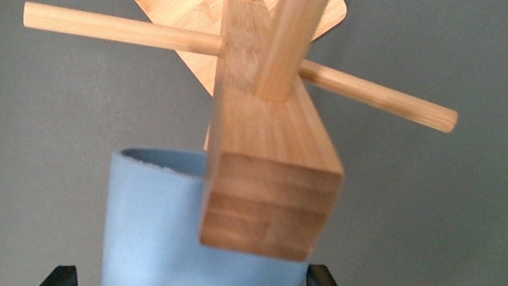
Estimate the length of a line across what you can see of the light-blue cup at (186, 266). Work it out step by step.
Actual size: about 6.8 cm
Endpoints: (102, 264), (306, 270)
Size in pixels = sqrt((306 - 102)^2 + (270 - 264)^2) = 204 px
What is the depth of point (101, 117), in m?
0.453
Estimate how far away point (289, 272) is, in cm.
11.7
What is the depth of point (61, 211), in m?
0.522
